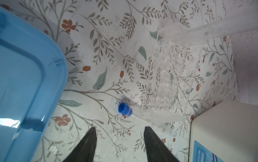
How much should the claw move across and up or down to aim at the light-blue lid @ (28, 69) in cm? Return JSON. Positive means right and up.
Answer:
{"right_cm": -9.2, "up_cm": 5.6}
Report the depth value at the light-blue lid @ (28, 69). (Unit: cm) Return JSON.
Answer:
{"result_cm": 9.0}
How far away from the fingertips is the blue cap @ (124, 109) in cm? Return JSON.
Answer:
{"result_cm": 4.1}
